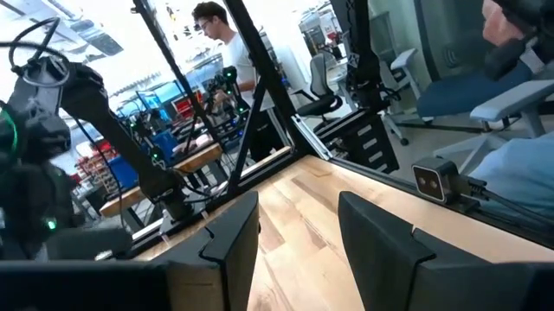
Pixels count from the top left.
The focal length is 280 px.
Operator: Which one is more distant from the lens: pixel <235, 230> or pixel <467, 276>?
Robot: pixel <235, 230>
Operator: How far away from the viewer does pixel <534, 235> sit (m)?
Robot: approximately 0.263 m
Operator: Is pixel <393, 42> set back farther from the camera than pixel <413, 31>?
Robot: yes
